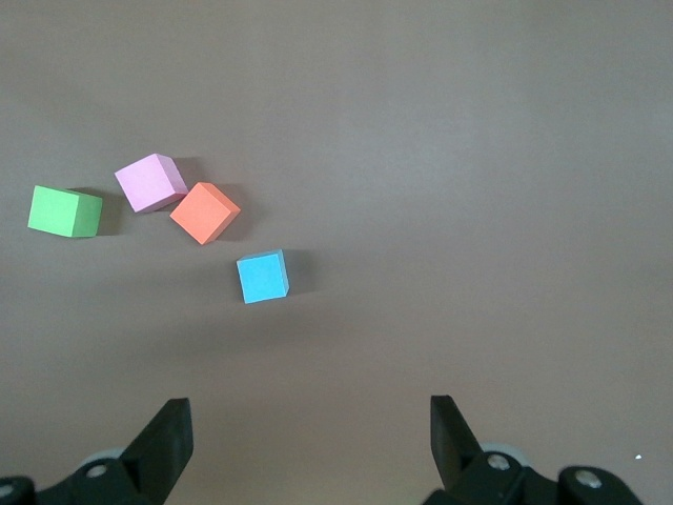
From the hand camera, give the orange block @ 204,213's vertical offset from the gripper centerline. 7.0 cm up
For the next grasp on the orange block @ 204,213, shift left or shift right? Left
I need the distance between the fingertips and the light blue block @ 263,274. About 41.0 cm
